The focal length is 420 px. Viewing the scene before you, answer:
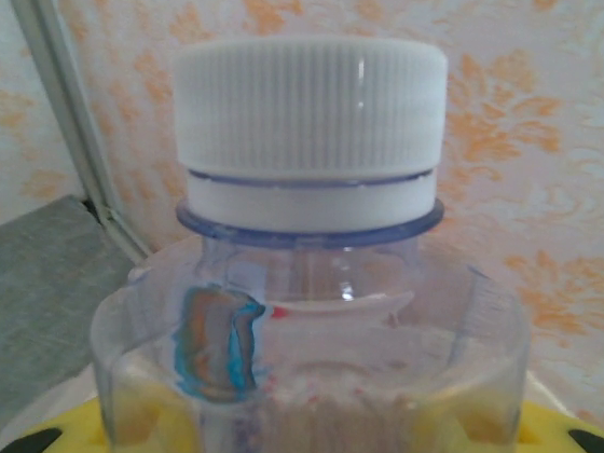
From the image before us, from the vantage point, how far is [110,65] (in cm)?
43.2

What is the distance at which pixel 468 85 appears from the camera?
0.174 m

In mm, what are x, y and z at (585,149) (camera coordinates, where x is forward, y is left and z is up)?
(154, -106, 29)

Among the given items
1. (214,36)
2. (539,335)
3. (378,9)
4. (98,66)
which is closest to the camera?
(378,9)

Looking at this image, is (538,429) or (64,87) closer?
(538,429)

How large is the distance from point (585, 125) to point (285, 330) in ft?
0.427

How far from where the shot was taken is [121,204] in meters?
0.660

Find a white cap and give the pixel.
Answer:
(309,109)

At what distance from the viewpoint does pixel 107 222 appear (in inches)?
25.06

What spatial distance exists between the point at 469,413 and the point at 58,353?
0.534m

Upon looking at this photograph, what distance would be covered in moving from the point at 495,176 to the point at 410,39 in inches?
2.81

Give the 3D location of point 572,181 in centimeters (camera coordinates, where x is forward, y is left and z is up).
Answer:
(16.3, -10.7, 1.8)

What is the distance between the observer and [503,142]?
0.176m

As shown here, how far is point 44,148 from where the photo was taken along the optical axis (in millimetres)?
575

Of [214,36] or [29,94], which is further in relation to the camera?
[29,94]

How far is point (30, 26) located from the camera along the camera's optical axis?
46.2 cm

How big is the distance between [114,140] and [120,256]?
0.517 feet

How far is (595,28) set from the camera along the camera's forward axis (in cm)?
13.4
